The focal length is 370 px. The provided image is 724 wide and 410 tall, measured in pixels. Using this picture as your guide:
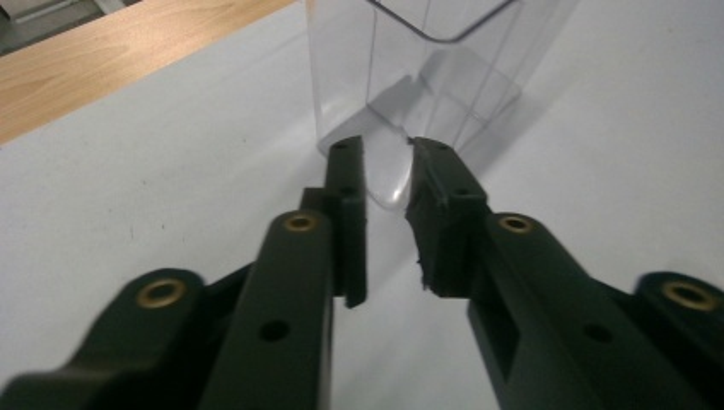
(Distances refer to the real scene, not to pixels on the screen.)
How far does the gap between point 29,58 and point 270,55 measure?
16.6cm

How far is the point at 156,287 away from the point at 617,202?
21.9 centimetres

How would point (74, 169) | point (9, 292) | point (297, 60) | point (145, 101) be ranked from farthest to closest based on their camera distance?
point (297, 60), point (145, 101), point (74, 169), point (9, 292)

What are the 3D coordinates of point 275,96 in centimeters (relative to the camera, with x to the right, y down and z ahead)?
(-5.1, -6.5, 22.0)

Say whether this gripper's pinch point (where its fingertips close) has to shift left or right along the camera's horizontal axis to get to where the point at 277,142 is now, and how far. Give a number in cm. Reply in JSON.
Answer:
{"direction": "left", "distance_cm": 5.1}

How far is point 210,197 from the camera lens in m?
0.185

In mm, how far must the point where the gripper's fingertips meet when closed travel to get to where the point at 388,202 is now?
78

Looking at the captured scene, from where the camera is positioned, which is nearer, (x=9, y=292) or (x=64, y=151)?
(x=9, y=292)

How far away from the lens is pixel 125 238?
17.3cm

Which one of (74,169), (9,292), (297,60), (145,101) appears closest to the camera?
(9,292)

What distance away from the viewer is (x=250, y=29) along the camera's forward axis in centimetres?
24.6

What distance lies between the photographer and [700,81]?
0.248 m

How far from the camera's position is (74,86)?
0.782 ft

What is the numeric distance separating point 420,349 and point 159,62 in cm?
24.7

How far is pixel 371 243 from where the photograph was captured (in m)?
0.179

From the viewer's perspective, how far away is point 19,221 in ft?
0.569

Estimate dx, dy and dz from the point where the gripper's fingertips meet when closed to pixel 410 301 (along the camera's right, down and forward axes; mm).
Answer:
(17, 48, 59)

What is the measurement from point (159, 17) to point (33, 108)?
106 mm

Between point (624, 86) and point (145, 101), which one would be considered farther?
point (624, 86)

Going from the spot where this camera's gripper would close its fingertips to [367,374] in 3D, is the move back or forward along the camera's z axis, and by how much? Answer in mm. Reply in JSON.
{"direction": "forward", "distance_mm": 44}

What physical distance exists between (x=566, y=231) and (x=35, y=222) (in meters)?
0.259

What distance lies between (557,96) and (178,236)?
0.766ft

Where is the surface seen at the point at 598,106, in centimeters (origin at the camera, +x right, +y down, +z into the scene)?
(14.8, -6.2, 23.1)

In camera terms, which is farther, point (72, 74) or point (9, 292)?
point (72, 74)

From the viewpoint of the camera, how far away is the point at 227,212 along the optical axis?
18.2cm

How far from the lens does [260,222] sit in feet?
0.592

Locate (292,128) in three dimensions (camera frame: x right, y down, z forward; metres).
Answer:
(-0.039, -0.043, 0.209)
